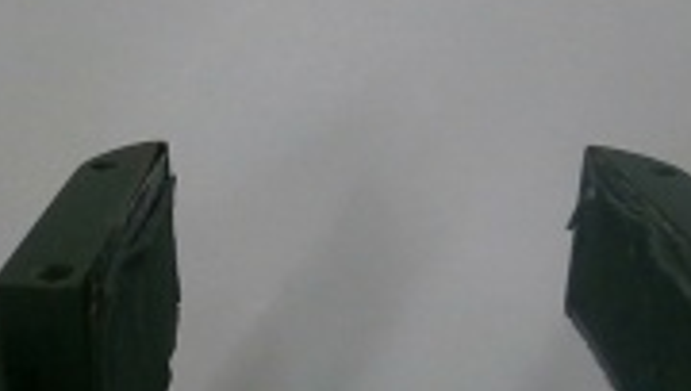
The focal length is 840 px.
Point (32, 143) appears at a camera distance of 16 centimetres.
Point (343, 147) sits 17 centimetres from the camera.
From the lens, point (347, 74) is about 17 centimetres away.
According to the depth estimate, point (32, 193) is 16 centimetres from the camera.
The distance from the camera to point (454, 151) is 17 centimetres.
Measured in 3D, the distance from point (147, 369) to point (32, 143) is 8 centimetres.
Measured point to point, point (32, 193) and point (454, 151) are 8 centimetres apart.
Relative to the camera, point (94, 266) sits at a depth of 8 centimetres.
